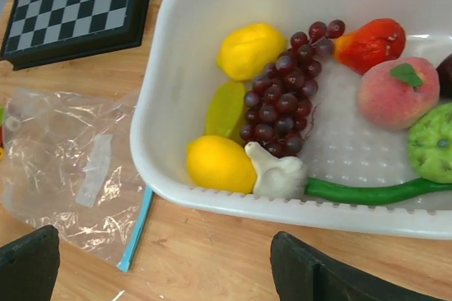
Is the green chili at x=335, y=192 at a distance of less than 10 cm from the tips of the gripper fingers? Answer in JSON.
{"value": false}
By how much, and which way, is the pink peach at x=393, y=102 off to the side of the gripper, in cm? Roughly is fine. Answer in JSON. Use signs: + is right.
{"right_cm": 21}
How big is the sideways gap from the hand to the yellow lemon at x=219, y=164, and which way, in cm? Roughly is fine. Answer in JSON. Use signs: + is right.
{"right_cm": 5}
